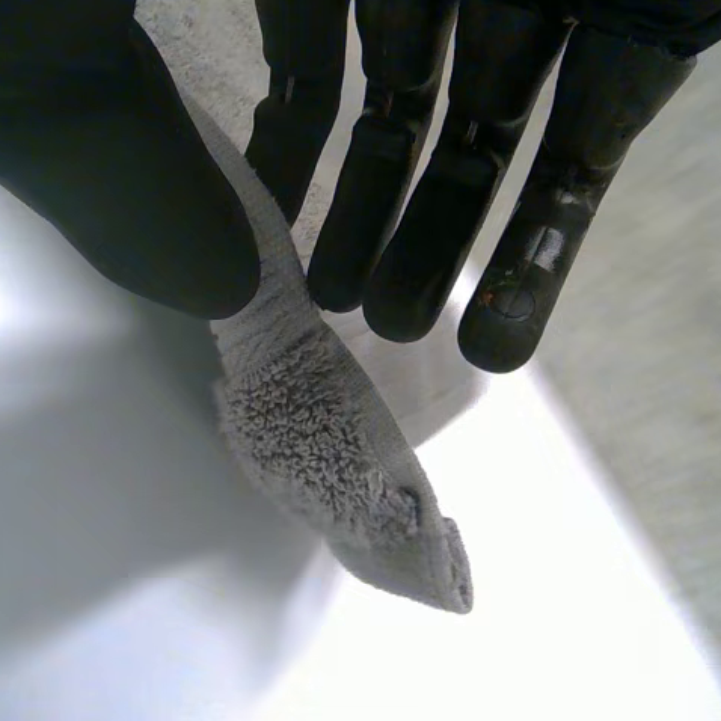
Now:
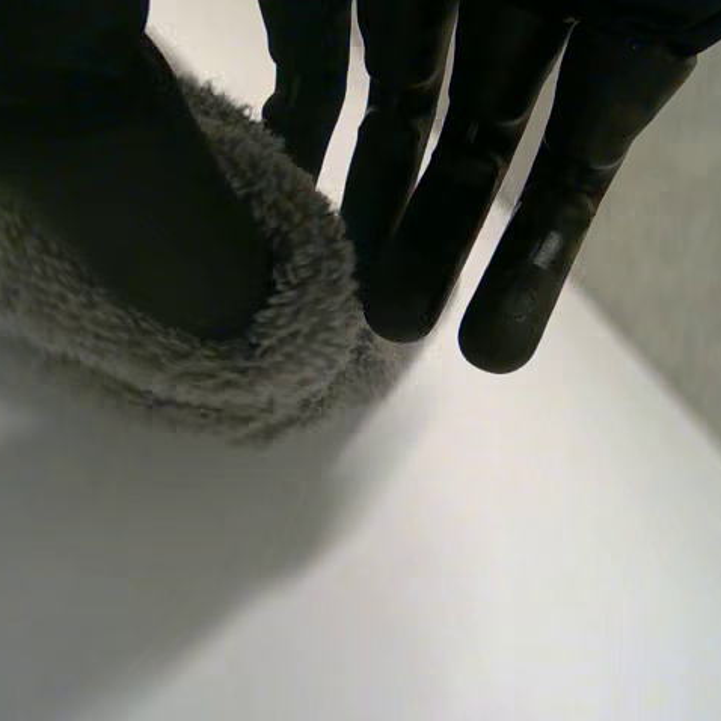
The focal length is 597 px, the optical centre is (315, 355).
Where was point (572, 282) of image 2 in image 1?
hidden
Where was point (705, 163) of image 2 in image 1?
[665, 227]
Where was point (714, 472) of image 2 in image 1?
[620, 560]
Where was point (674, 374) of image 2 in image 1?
[602, 444]
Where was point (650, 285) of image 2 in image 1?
[591, 347]
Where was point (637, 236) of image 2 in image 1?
[585, 292]
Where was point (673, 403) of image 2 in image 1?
[595, 475]
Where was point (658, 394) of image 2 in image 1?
[580, 465]
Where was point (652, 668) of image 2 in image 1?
out of view
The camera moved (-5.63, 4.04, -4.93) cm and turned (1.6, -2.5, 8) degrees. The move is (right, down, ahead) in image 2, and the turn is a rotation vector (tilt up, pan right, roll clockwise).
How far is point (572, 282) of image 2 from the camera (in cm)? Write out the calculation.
Match in image 1: hidden, so can't triangulate
Estimated depth ≈ 63.3 cm
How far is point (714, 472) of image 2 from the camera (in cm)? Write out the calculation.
Match in image 1: (620, 560)
Lens distortion: small
Without the rotation = (620, 560) rotated by (-1.6, 2.5, -8) degrees = (685, 536)
Shift in y = 536 − 472 = 64 px
Pixels from centre = 536 − 355 = 181 px
Depth = (focal length × move down − pixels from centre × move ahead) / shift = (597 × 4.04 − 181 × (-4.93)) / 64 = (2411.88 − (-892.33)) / 64 = 3304.21 / 64 = 51.6 cm
